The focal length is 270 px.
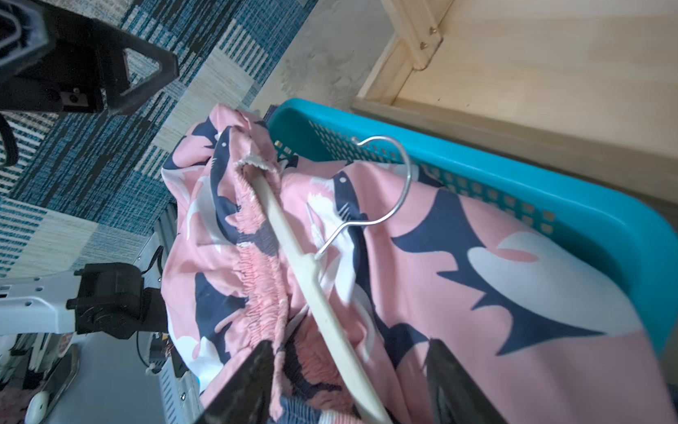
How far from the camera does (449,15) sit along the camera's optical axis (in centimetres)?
35.6

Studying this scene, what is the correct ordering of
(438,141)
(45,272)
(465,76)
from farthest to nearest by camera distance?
(45,272)
(465,76)
(438,141)

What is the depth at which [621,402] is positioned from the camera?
9.7 centimetres

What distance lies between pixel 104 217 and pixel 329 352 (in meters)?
0.739

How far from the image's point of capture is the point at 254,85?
70.9 centimetres

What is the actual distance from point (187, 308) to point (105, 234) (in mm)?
657

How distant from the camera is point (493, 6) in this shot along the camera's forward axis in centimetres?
31.9

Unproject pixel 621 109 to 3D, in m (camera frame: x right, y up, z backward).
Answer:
(0.232, 0.078, -0.212)

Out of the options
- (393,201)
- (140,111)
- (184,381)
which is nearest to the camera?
(393,201)

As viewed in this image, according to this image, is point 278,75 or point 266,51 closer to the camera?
point 278,75

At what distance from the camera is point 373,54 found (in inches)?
17.24

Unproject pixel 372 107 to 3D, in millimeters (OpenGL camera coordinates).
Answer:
(40, 115, -317)

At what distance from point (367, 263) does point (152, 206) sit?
2.427 feet

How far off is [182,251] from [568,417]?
256mm

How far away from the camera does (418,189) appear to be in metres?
0.158

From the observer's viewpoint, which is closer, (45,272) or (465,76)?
(465,76)

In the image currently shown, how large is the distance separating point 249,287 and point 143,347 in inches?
19.82

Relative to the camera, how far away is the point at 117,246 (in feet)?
2.328

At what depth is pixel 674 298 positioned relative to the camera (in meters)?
0.103

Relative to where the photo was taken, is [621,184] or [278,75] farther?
[278,75]

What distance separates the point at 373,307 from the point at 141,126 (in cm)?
69.3

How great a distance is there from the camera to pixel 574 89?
238 millimetres

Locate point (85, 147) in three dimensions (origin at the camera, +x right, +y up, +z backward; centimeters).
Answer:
(-52.5, 12.5, -58.9)
